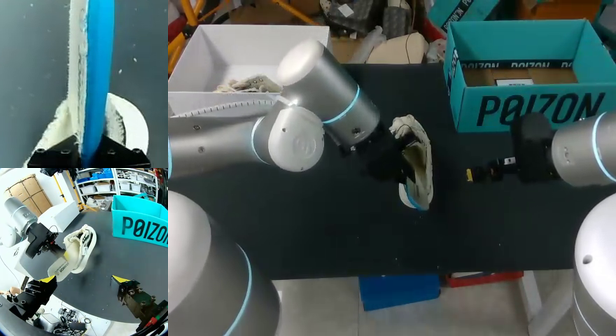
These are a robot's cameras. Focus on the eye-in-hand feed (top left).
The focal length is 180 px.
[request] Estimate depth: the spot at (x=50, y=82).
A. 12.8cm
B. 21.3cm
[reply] B. 21.3cm
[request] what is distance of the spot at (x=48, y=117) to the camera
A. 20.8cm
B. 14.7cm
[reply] A. 20.8cm
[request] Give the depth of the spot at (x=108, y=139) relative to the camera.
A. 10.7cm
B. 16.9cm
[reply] A. 10.7cm
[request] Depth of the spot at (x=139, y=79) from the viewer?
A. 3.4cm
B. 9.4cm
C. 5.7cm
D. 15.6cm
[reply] D. 15.6cm
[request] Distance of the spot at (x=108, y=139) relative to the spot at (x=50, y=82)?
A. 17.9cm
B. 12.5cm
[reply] B. 12.5cm
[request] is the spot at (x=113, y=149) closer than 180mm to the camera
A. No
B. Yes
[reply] B. Yes
